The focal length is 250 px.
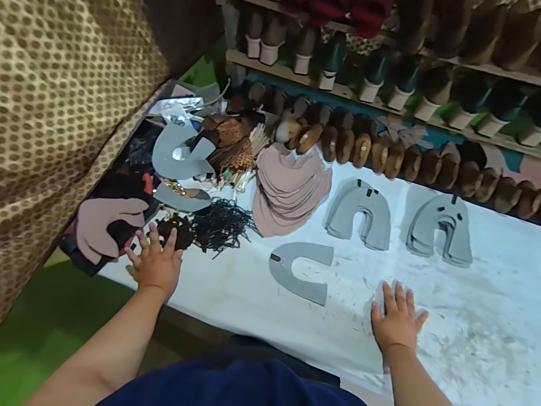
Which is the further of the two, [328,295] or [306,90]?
[306,90]

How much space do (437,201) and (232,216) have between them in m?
0.582

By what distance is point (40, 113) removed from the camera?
0.579 m

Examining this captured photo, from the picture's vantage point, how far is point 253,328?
2.044ft

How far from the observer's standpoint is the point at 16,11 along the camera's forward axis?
0.470m

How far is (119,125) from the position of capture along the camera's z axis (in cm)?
77.0

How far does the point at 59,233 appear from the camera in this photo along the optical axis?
66.9 centimetres

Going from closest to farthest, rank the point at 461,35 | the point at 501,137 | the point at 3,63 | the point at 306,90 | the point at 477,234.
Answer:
the point at 3,63 < the point at 461,35 < the point at 477,234 < the point at 501,137 < the point at 306,90

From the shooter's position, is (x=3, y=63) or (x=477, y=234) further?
(x=477, y=234)

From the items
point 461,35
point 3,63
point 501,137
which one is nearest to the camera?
point 3,63

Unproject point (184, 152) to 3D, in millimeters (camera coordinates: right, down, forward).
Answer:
(-264, -156, 777)

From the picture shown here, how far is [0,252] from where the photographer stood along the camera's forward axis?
0.629m

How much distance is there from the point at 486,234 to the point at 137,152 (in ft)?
3.359

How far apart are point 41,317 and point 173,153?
31.41 inches

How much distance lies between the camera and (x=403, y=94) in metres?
0.750

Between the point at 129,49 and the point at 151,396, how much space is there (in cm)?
83.4

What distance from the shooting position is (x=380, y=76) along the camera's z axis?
73.9 centimetres

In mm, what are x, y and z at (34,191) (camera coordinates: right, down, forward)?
(-609, -29, 654)

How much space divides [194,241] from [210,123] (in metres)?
0.373

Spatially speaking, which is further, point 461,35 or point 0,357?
point 0,357

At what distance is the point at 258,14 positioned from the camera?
778 mm

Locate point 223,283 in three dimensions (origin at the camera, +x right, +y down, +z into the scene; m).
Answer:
(-0.123, 0.211, 0.660)

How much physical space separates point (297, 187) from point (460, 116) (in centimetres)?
51.5
